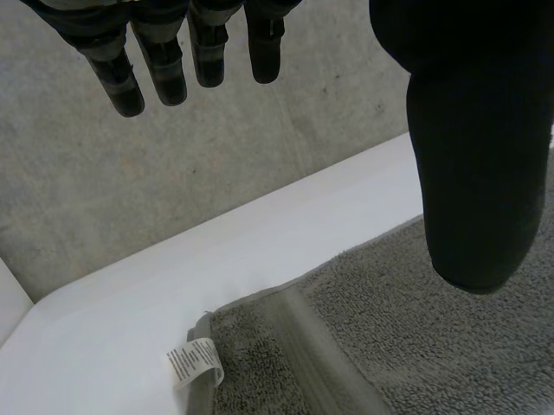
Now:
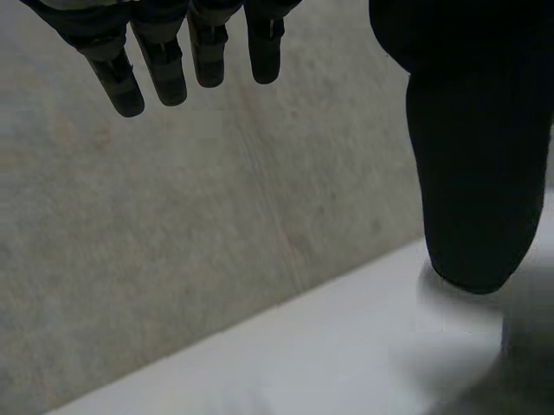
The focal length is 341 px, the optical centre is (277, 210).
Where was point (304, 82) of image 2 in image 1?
out of view
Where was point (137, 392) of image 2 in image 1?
[155, 259]
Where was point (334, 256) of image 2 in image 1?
[337, 140]
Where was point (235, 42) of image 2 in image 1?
out of view
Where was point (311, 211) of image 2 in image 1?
[314, 93]
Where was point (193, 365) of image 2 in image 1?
[205, 236]
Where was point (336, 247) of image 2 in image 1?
[339, 131]
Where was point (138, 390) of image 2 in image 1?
[156, 258]
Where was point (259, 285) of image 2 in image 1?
[264, 168]
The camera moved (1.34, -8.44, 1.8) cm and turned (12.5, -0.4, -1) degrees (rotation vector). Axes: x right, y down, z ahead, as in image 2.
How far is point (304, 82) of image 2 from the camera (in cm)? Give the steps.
Same point in image 1: out of view, so can't triangulate
Estimated depth ≈ 69.5 cm
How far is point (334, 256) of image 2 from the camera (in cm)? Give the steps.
Same point in image 1: (337, 140)
Lens distortion: small
Without the rotation = (337, 140) rotated by (-12.5, 0.4, 1) degrees = (339, 216)
Parallax in y = 216 - 256 = -40 px
Pixels from centre = 216 - 210 = 6 px
Depth = (focal length · move down - pixels from centre · move ahead) / parallax = (341 · (-8.44) - 6 · 1.8) / (-40) = (-2878.04 - 10.8) / (-40) = -2888.84 / (-40) = 72.2 cm
